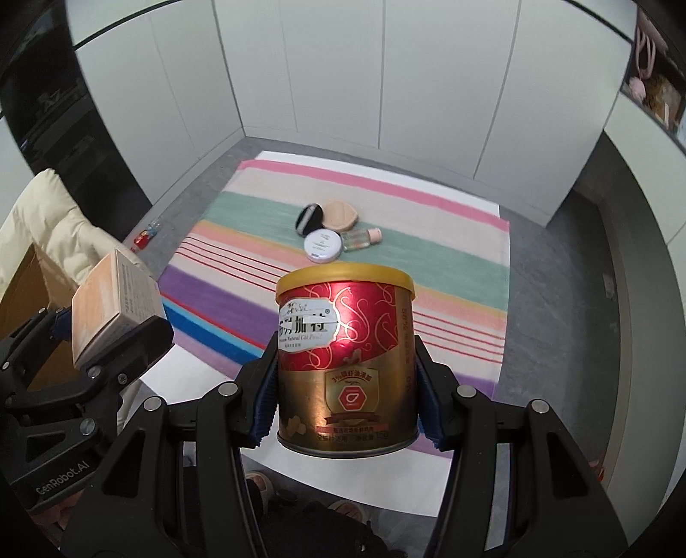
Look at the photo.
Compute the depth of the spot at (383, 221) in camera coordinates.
~43.1 cm
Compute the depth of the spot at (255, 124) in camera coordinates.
~132.4 cm
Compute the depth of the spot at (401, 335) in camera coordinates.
~8.4 cm
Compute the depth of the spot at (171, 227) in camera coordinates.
~107.3 cm
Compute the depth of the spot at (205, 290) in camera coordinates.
~37.7 cm
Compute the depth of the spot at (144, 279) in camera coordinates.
~12.1 cm
